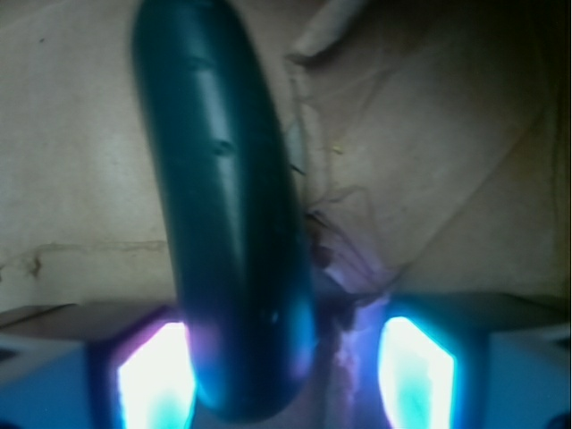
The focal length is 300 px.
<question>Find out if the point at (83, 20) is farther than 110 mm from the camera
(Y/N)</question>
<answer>N</answer>
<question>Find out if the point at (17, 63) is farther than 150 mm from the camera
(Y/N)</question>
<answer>N</answer>
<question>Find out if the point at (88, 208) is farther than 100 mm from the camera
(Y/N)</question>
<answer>N</answer>
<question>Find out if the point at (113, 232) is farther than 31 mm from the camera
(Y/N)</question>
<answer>Y</answer>
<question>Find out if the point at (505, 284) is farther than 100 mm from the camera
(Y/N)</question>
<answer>N</answer>
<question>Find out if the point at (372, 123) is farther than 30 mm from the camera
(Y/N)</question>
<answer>Y</answer>
